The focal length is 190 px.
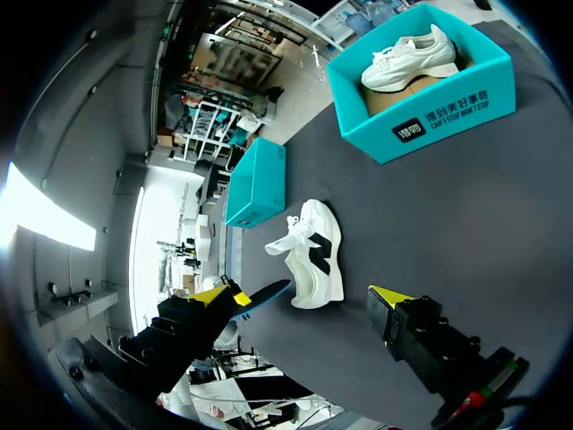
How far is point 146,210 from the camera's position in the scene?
137.63 inches

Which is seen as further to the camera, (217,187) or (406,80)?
(217,187)

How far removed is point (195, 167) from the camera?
3.89 metres

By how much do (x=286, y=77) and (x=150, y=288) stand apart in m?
5.56

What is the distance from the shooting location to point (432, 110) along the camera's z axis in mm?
210

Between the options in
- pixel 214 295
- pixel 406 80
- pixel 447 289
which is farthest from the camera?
pixel 406 80

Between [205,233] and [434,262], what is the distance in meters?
2.32

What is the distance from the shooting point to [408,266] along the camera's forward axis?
1.028ft

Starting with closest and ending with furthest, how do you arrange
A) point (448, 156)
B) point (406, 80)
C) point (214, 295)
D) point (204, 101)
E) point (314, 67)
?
1. point (214, 295)
2. point (448, 156)
3. point (406, 80)
4. point (314, 67)
5. point (204, 101)

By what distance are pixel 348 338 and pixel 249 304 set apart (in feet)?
0.83

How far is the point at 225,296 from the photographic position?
92 millimetres

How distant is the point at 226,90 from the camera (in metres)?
2.53

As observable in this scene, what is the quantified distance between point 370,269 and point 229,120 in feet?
12.38

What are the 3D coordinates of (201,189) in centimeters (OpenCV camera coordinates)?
(-237.1, -74.6, 403.1)

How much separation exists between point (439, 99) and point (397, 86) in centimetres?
20.6

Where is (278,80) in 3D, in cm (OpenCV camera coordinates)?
(-49.1, -313.6, 333.5)

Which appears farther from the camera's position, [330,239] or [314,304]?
[330,239]

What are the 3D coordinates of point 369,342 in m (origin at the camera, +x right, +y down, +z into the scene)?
(0.155, 0.276, 0.340)

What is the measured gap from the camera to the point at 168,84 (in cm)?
200.1

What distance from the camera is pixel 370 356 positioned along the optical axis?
1.072 ft

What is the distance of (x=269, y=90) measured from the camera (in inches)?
120.88

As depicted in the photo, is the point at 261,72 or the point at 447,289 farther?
the point at 261,72

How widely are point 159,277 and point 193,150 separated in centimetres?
384.5
